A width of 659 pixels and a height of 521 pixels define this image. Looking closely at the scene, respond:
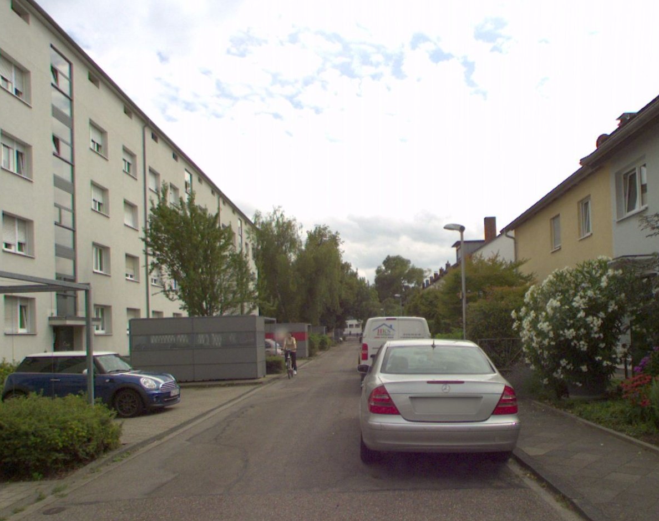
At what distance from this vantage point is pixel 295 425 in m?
8.99

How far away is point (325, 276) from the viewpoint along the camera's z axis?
162 feet

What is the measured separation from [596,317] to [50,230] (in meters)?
20.5

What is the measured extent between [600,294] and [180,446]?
714 cm

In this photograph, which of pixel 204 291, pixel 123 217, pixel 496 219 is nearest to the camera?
pixel 204 291

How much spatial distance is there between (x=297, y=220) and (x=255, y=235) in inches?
168

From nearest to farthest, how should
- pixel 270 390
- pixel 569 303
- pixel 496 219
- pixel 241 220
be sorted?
1. pixel 569 303
2. pixel 270 390
3. pixel 496 219
4. pixel 241 220

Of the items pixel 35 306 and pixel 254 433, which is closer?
pixel 254 433

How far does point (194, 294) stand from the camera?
24.3m

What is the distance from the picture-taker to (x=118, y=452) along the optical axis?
23.5ft

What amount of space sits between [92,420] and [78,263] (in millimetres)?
19096

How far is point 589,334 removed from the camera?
339 inches

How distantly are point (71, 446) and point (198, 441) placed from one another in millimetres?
1973

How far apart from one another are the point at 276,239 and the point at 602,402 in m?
43.9

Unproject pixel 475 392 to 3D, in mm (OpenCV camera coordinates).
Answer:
(1512, 1341, 5323)

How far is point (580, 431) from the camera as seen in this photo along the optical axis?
6963 mm

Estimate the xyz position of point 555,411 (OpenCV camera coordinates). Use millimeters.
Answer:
(3798, 2482, 8499)

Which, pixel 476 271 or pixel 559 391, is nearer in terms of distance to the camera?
pixel 559 391

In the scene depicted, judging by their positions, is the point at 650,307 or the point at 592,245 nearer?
the point at 650,307

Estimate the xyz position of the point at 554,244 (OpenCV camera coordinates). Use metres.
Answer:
(8.33, -0.57, 19.42)

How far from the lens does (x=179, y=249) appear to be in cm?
2422

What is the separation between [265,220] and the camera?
51806mm

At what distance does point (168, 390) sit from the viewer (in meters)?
12.1
